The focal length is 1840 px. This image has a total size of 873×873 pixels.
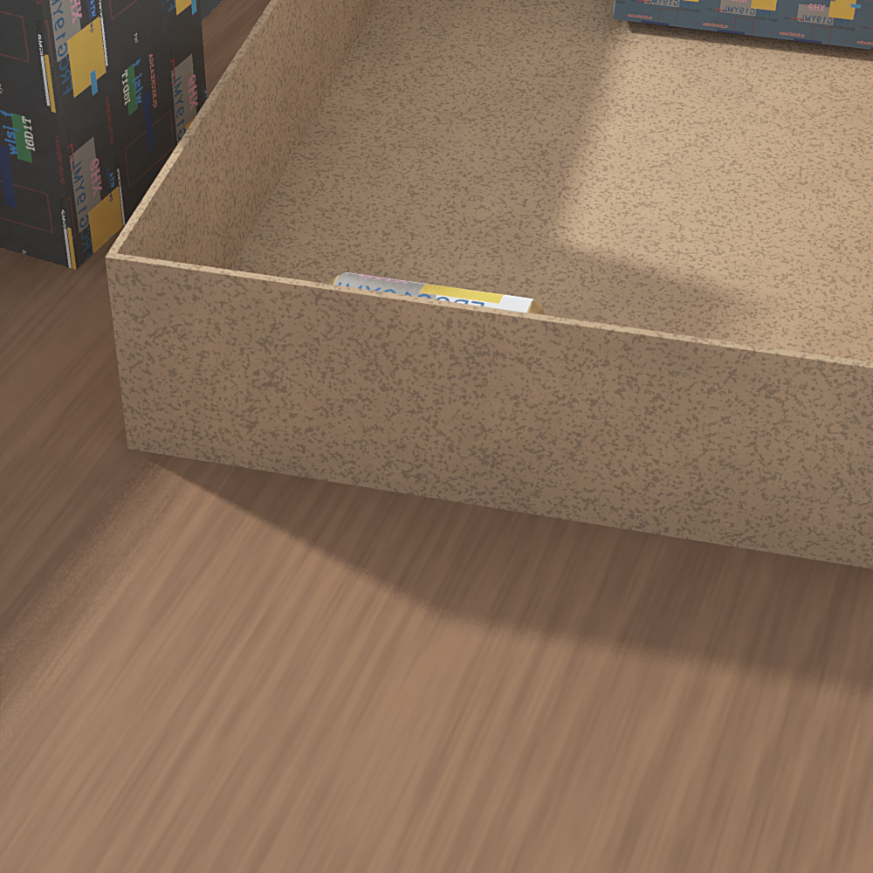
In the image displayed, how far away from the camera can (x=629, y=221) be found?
1.127 meters

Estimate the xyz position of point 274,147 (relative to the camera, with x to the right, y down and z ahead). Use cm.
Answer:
(-10.0, -17.7, 113.3)

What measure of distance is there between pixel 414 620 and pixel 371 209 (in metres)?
0.350

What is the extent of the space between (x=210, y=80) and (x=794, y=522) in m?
0.569

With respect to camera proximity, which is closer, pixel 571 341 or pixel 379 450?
pixel 571 341

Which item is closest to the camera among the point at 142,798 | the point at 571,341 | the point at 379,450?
the point at 142,798

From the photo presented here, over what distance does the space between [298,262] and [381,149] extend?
0.137 meters

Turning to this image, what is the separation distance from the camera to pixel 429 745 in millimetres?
808

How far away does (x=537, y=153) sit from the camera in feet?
3.895

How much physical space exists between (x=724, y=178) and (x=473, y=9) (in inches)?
10.84

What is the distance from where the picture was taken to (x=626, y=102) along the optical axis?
123.9 centimetres

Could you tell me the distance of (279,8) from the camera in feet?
3.599

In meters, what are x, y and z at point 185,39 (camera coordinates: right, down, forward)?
(-0.153, -0.242, 1.123)

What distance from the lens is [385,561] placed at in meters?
0.897

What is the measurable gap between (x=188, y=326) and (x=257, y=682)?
0.181m

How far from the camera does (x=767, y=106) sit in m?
1.239

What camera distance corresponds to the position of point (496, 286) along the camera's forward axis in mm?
1072

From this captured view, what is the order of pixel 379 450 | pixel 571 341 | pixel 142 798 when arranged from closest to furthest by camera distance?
pixel 142 798
pixel 571 341
pixel 379 450

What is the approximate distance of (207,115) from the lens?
0.991 meters

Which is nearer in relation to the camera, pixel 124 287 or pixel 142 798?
pixel 142 798

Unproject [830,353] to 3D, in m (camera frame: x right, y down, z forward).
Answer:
(0.220, -0.047, 1.028)

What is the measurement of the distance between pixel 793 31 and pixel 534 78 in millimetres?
189
